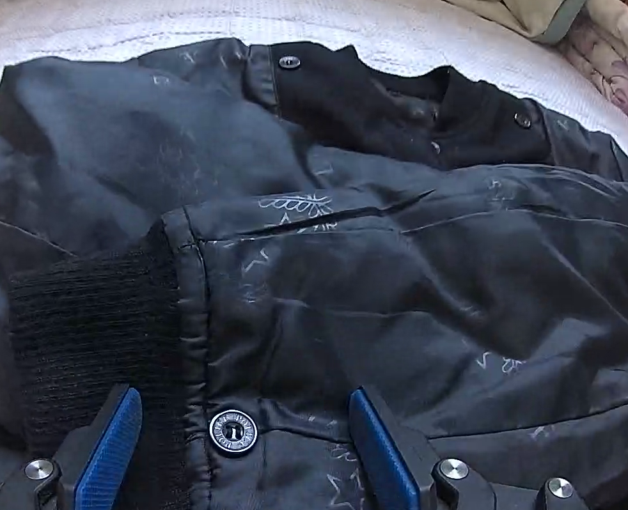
### Quick one: the spot at pixel (60, 204) or the spot at pixel (343, 155), which is farther out from the camera? Reply in plain English.
Comparing the spot at pixel (343, 155) with the spot at pixel (60, 204), the object at greater depth is the spot at pixel (343, 155).

### Between the spot at pixel (127, 315) and the spot at pixel (170, 172), which is nearer the lens? Reply in plain English.
The nearer to the camera, of the spot at pixel (170, 172) and the spot at pixel (127, 315), is the spot at pixel (127, 315).

### From the camera's viewpoint, is the spot at pixel (288, 183) closer in than the spot at pixel (38, 252)? (yes/no)
no

